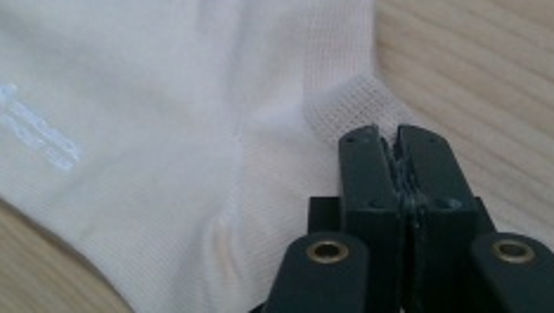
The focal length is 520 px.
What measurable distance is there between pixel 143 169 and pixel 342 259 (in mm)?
65

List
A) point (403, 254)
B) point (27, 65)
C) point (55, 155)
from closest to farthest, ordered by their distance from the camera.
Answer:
point (403, 254), point (55, 155), point (27, 65)

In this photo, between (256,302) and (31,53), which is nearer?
(256,302)

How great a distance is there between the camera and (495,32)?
13.2 centimetres

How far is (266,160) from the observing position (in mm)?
111

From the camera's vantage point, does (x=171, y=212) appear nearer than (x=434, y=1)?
Yes

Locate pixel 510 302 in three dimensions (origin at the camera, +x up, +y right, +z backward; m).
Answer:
(-0.017, 0.027, -0.058)

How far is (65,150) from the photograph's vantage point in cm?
13.2

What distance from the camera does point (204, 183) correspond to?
0.111 meters

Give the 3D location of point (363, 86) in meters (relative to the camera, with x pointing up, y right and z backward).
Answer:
(0.015, 0.019, -0.112)

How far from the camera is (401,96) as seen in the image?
0.424ft

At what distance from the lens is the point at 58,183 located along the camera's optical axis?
125 mm

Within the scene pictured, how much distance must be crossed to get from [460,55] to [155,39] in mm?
83

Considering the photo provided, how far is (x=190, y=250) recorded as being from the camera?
0.102m

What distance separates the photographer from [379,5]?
0.483ft

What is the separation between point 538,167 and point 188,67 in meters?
0.090

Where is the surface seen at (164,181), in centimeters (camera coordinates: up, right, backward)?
(-0.5, -2.3, -11.5)

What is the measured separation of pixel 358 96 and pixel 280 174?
0.024 m

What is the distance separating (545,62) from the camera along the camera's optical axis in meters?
0.124

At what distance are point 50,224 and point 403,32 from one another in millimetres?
101

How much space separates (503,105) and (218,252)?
7.7 centimetres

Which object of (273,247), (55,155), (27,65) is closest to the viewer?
(273,247)

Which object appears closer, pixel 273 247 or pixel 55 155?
pixel 273 247
